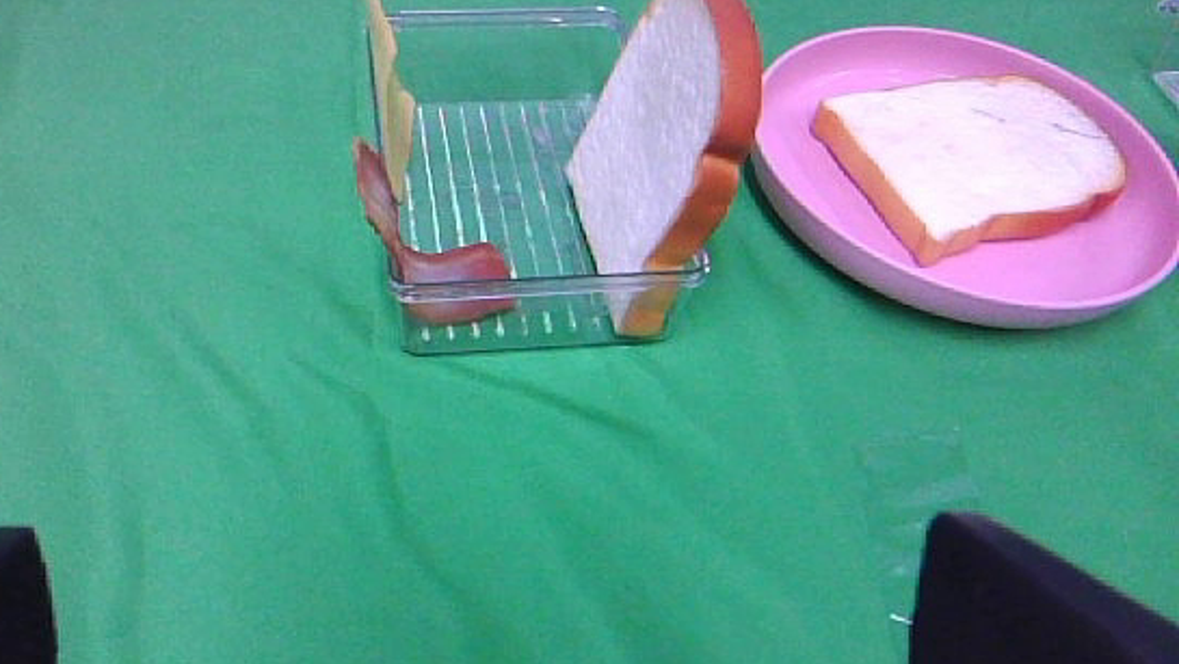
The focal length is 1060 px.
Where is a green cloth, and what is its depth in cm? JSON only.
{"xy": [533, 611], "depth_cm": 38.9}
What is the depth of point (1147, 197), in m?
0.531
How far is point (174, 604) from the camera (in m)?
0.381
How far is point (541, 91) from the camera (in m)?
0.582
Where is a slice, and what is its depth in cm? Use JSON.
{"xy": [965, 161], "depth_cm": 52.3}
